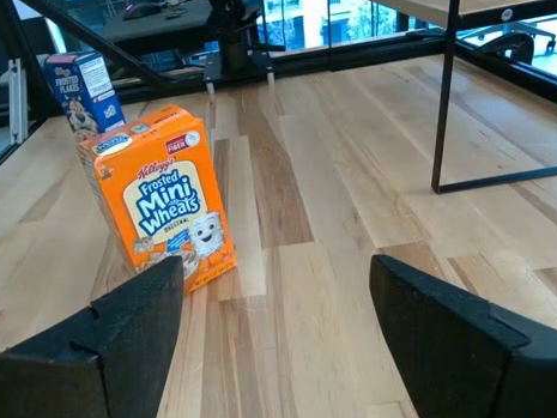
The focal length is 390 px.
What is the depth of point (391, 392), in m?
0.210
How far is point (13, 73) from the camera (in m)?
0.656
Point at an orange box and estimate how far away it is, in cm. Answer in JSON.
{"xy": [147, 165], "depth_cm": 23.7}
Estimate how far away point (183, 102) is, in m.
0.669
